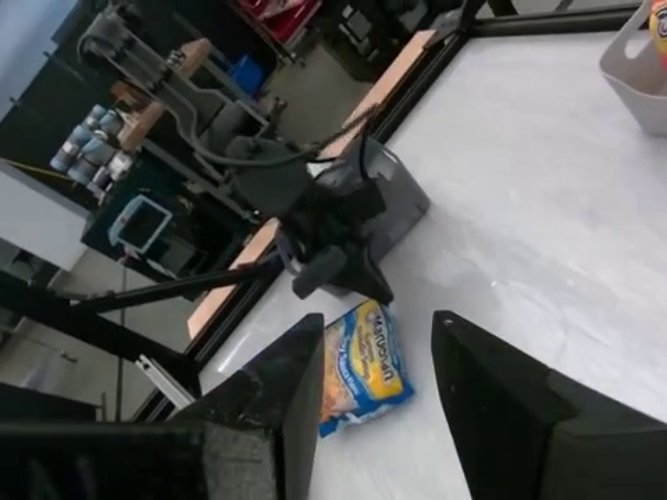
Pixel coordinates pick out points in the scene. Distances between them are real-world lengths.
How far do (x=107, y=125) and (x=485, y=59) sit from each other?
2569 millimetres

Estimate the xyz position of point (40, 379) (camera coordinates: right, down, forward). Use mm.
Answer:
(-2615, 1161, 3964)

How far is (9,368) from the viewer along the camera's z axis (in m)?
4.227

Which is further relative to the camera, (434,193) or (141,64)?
(434,193)

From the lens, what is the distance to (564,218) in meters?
0.415

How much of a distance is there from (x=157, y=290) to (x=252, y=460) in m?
0.673

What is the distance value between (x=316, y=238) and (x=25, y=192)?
191.79 inches

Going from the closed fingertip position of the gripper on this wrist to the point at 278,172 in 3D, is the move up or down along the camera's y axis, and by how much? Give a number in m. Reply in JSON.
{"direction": "up", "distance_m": 0.087}

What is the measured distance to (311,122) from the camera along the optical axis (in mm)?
3298

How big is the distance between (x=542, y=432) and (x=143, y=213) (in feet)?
8.802

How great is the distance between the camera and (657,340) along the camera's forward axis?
12.15 inches

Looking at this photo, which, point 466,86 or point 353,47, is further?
point 353,47

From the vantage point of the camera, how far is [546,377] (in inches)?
2.76

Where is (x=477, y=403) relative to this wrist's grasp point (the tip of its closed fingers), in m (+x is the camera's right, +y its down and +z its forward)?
(0.015, 0.008, -0.031)

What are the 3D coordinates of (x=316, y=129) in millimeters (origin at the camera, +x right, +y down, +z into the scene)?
(-122, -849, 3176)

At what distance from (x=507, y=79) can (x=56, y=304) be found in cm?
68.1

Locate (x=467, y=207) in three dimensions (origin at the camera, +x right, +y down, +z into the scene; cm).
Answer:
(15.4, -4.9, 51.4)

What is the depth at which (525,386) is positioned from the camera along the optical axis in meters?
0.067

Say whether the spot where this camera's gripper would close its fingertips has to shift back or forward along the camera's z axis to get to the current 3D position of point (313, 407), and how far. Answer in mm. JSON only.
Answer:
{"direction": "back", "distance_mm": 24}

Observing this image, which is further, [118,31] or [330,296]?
[330,296]

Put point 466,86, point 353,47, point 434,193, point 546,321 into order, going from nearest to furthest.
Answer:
point 546,321, point 434,193, point 466,86, point 353,47

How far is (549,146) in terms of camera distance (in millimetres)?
475

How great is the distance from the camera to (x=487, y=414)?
0.246ft

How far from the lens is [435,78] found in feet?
2.346

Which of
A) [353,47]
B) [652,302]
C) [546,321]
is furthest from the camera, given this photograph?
[353,47]

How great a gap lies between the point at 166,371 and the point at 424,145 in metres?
0.525

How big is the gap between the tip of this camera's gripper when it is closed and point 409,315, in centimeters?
38.9
